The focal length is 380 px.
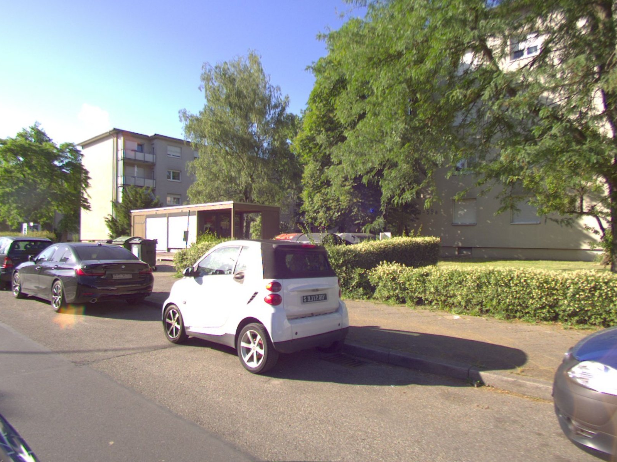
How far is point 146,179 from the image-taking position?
4164 centimetres

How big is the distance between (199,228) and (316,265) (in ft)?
58.9

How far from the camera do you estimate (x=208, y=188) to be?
2738 centimetres

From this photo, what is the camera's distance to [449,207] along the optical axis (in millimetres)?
22214

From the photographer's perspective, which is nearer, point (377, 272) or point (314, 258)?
point (314, 258)

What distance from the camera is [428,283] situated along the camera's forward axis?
791cm

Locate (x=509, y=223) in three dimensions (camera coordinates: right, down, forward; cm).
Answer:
(1041, -37, 2024)

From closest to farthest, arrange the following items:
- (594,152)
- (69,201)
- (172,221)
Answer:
(594,152), (172,221), (69,201)

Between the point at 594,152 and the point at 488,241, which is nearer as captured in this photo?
the point at 594,152

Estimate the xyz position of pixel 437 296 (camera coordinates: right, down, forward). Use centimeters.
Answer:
(261, 130, 791)

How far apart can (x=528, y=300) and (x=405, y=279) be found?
2.23 meters

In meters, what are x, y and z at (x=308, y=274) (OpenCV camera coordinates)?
(-0.01, 0.52, 4.75)

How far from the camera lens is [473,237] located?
70.0 feet

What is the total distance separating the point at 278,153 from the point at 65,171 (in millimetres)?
21563

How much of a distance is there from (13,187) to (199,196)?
60.3 ft

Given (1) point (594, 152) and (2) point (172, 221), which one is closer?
(1) point (594, 152)

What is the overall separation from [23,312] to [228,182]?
22.6 m

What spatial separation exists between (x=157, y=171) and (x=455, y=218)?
31.8 meters

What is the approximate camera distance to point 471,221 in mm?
21605

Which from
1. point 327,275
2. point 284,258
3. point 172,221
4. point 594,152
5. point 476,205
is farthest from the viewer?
point 172,221

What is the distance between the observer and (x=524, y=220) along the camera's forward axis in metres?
19.9

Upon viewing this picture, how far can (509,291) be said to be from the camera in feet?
22.6

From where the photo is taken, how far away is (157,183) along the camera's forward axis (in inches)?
1624
